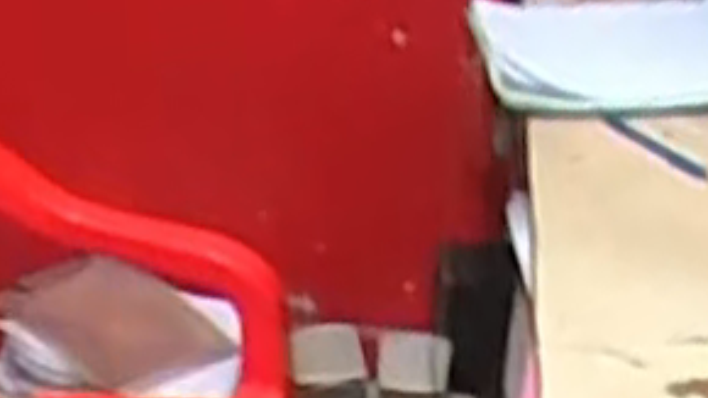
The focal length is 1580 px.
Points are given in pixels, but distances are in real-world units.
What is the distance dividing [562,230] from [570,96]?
0.27 meters

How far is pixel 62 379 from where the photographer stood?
2.11m

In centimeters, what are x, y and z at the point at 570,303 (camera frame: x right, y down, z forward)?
(17.4, 8.5, 127.3)

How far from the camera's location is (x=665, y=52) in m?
1.72

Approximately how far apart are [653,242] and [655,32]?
42.2 centimetres

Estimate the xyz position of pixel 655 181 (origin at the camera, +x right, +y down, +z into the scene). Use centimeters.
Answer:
(28.4, -1.6, 149.5)

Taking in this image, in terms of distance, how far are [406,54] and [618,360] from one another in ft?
3.53

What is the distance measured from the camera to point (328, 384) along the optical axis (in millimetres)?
1951

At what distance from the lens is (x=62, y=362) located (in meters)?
2.05

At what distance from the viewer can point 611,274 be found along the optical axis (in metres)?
1.34

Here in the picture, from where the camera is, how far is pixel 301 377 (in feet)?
6.26

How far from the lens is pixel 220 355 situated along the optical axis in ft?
6.86

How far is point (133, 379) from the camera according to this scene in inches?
81.80

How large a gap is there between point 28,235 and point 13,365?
278 mm

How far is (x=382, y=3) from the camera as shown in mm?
2177

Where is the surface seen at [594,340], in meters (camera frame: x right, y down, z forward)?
(0.188, 0.111, 1.234)
